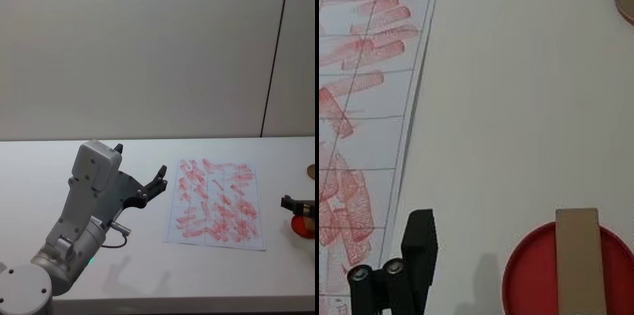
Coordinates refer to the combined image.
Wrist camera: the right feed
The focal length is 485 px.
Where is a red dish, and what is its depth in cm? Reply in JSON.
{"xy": [526, 285], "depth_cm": 22.5}
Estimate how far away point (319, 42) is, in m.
0.320
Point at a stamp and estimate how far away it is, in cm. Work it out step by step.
Pixel: (576, 260)
Endpoints: (557, 265), (602, 263)
Apparent span = √((602 - 557)² + (265 - 263)²) = 45 px
True span ≈ 1.8 cm
Distance = focal length · true span / apparent span = 485 · 1.8 / 45 = 19.4 cm
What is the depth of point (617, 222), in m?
0.243
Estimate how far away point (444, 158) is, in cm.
26.9
